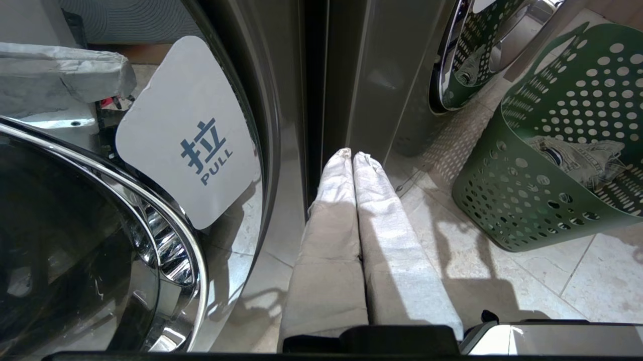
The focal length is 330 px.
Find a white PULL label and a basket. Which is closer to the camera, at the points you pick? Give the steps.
White PULL label: at (186, 135), depth ≈ 13.8 cm
Basket: at (527, 200), depth ≈ 55.7 cm
Depths: 13.8 < 55.7
Closer to the camera: white PULL label
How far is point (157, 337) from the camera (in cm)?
24.7
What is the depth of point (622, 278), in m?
0.702
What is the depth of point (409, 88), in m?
0.300
